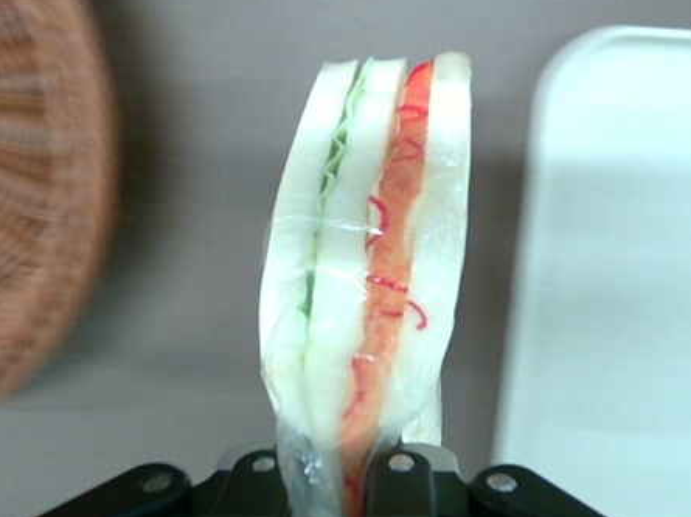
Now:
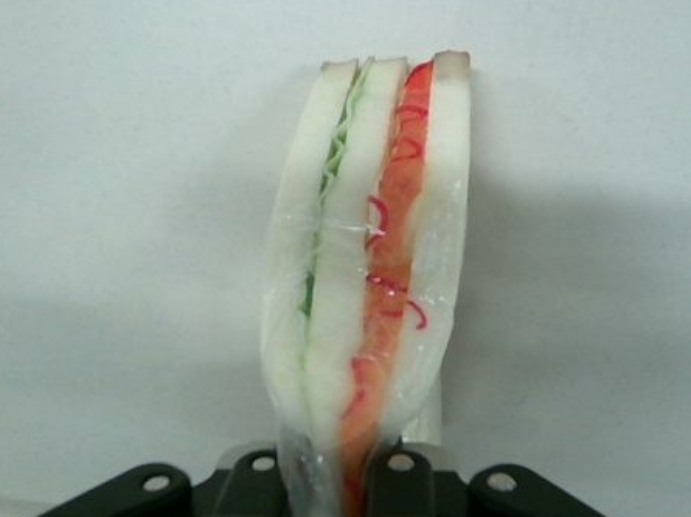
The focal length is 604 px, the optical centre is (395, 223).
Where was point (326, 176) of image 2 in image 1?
moved
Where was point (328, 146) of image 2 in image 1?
moved
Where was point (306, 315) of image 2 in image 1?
moved
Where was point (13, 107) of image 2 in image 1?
[598, 229]
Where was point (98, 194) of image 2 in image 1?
[656, 288]
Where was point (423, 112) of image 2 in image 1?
moved
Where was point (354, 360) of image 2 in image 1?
moved
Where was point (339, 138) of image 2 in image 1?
moved
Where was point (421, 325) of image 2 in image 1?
moved
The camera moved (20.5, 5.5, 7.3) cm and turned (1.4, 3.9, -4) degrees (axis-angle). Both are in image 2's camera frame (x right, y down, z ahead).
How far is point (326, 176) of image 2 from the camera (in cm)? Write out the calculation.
Same point in image 1: it moved, so can't triangulate
Estimated depth ≈ 14.9 cm
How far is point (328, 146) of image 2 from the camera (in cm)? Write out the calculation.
Same point in image 1: it moved, so can't triangulate
Estimated depth ≈ 15.5 cm
